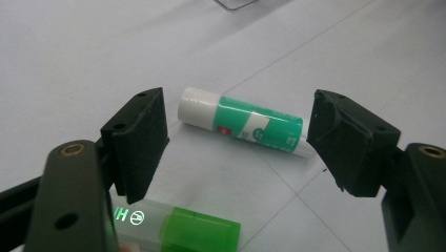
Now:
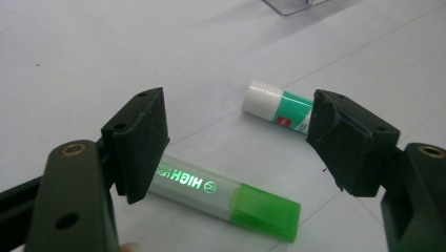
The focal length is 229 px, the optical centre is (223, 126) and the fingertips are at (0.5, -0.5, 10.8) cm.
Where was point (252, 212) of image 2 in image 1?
[184, 242]
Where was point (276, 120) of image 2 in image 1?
[216, 129]
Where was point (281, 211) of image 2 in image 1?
[217, 236]
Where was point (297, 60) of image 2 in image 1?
[244, 58]
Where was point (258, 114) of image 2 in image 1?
[197, 125]
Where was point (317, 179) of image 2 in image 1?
[264, 190]
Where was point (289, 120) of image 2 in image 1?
[229, 128]
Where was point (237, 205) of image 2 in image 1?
[168, 235]
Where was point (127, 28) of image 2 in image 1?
[56, 40]
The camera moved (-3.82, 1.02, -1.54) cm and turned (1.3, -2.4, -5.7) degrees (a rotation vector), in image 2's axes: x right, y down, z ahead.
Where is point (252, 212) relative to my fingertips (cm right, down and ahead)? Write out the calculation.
Match in image 1: (184, 242)
Lens distortion: small
Corrected for the turn = (184, 242) rotated by (-1.3, 2.4, 5.7) degrees = (182, 244)
Disparity in x = 182 - 252 = -70 px
Pixels from centre = 182 - 223 = -41 px
Depth = (focal length * move right - pixels from centre * move ahead) / disparity = (229 * (-3.82) - (-41) * (-1.54)) / (-70) = (-874.78 - 63.14) / (-70) = -937.92 / (-70) = 13.4 cm
Right of the camera = (x - centre x) * depth / focal length = (252 - 223) * 13.4 / 229 = 1.7 cm
Down from the camera = (y - centre y) * depth / focal length = (212 - 126) * 13.4 / 229 = 5.0 cm
From the fingertips = (right, down, depth) - fingertips = (1.7, 5.0, 13.4) - (0.5, -0.5, 10.8) = (1.2, 5.5, 2.6) cm
Is that point where the fingertips would close? no
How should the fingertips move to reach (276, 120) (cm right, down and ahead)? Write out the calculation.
Match in image 1: (216, 129)
Lens distortion: small
Corrected for the turn = (216, 129) rotated by (-1.3, 2.4, 5.7) degrees = (225, 134)
Disparity in x = 225 - 276 = -51 px
Pixels from centre = 225 - 223 = 2 px
Depth = (focal length * move right - pixels from centre * move ahead) / disparity = (229 * (-3.82) - 2 * (-1.54)) / (-51) = (-874.78 - (-3.08)) / (-51) = -871.7 / (-51) = 17.1 cm
Right of the camera = (x - centre x) * depth / focal length = (276 - 223) * 17.1 / 229 = 4.0 cm
Down from the camera = (y - centre y) * depth / focal length = (120 - 126) * 17.1 / 229 = -0.4 cm
From the fingertips = (right, down, depth) - fingertips = (4.0, -0.4, 17.1) - (0.5, -0.5, 10.8) = (3.5, 0.1, 6.3) cm
Is that point where the fingertips would close? no
